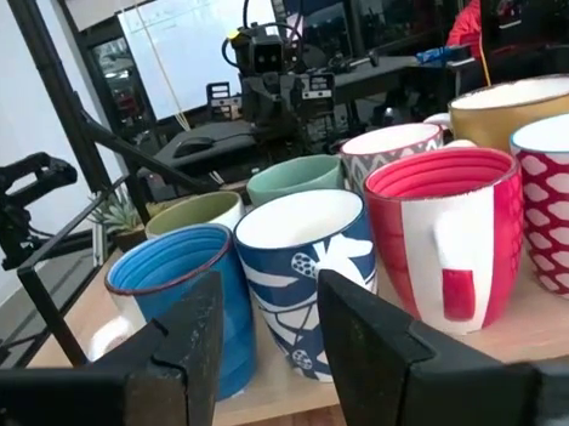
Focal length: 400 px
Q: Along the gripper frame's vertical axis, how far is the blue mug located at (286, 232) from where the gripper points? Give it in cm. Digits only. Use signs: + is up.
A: -4.7
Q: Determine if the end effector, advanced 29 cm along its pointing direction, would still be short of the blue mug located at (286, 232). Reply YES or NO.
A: NO.
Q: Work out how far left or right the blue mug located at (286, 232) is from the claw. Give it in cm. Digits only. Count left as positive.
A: -2.3
